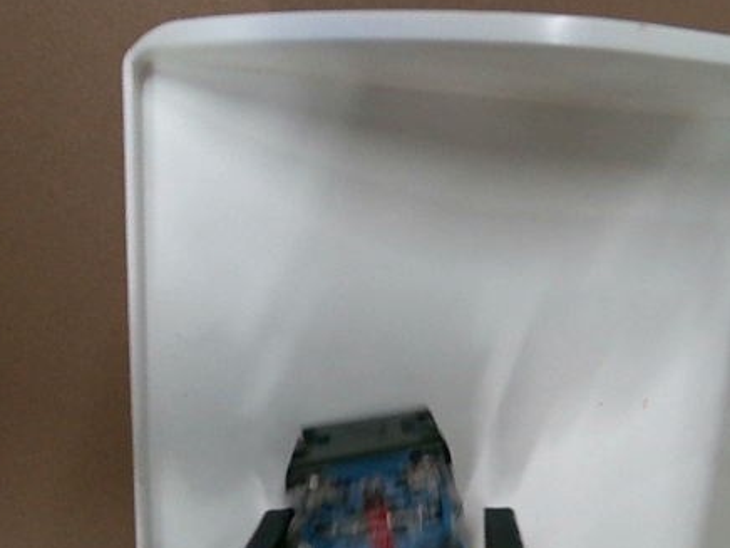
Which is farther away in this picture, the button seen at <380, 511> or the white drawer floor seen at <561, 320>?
My answer is the white drawer floor.
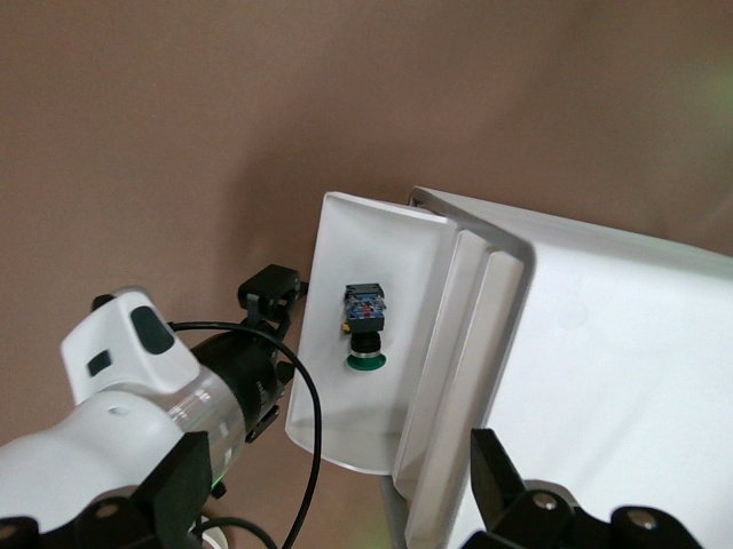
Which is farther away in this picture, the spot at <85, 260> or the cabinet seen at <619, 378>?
My answer is the spot at <85, 260>.
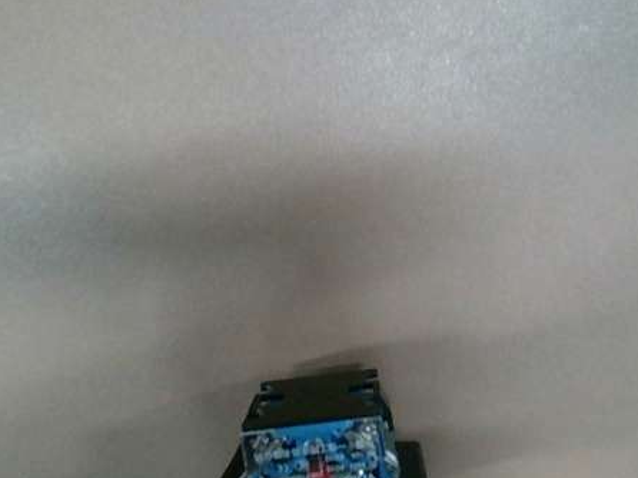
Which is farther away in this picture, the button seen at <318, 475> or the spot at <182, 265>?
My answer is the spot at <182, 265>.
